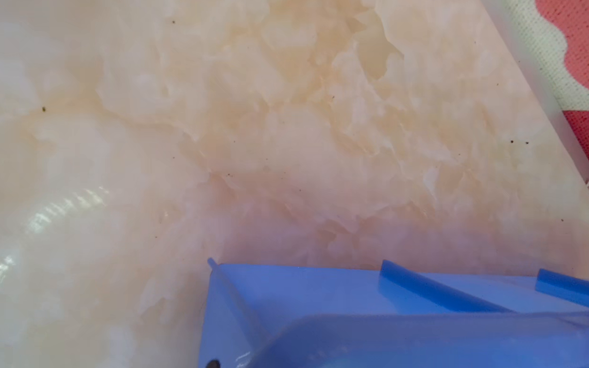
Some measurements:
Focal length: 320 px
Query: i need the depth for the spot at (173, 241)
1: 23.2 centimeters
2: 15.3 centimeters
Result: 2
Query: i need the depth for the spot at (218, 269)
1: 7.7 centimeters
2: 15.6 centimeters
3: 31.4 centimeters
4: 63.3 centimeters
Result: 2
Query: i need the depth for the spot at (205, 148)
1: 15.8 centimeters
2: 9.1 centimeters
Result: 1
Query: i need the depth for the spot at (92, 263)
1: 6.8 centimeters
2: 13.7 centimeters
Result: 2
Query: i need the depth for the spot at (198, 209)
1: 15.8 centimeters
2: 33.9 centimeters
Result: 1
